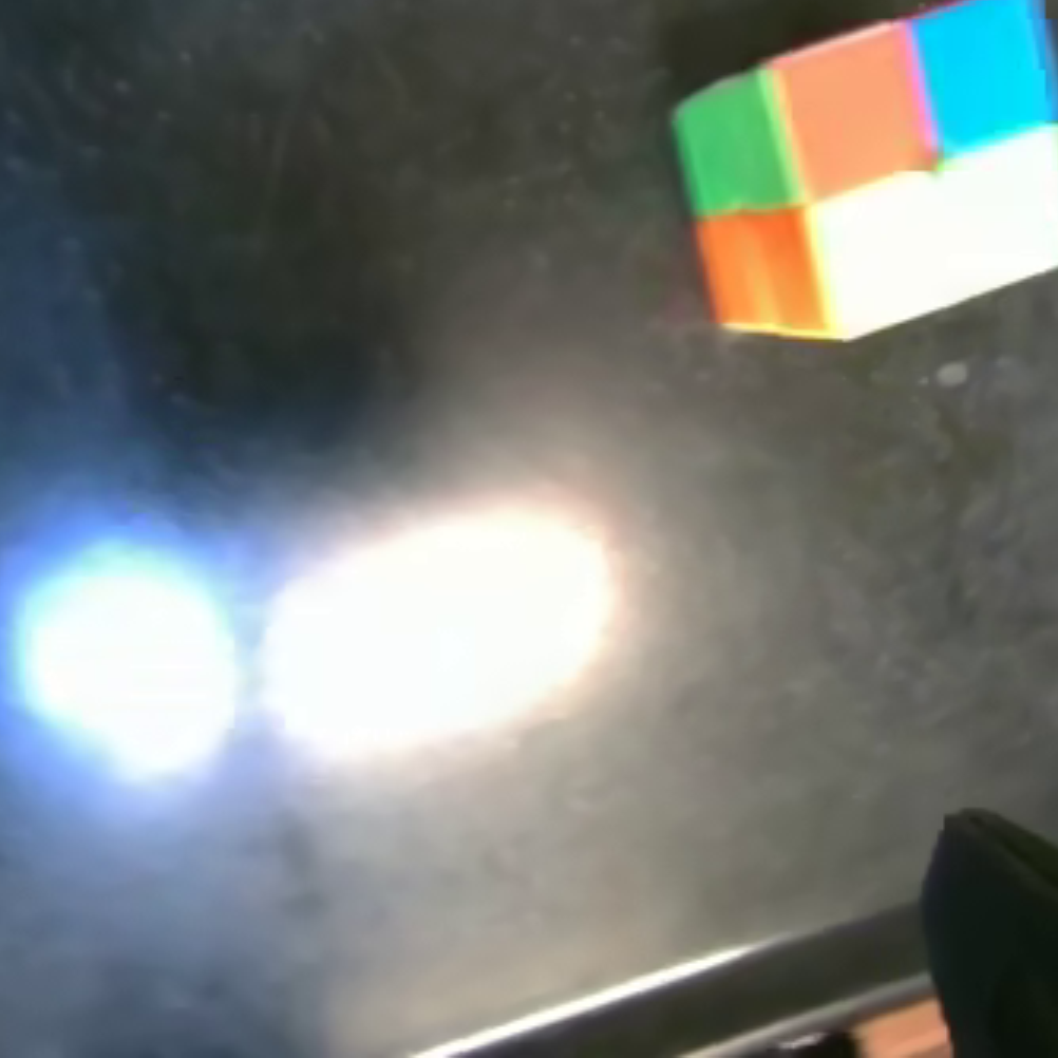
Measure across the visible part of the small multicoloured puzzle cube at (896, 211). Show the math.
Physical size ≈ 5.0 cm
Edge pixels: (842, 36), (927, 312)
Size in the image = √((927 − 842)² + (312 − 36)²) = 289 px
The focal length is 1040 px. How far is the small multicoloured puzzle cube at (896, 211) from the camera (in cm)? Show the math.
Depth = focal length × physical size ÷ size in the image = 1040 × 5.0 ÷ 289 = 18.0 cm
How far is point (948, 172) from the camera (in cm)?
18.2
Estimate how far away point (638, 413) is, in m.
0.233
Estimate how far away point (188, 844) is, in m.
0.237
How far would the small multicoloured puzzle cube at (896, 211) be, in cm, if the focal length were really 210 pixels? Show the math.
Depth = focal length × physical size ÷ size in the image = 210 × 5.0 ÷ 289 = 3.6 cm
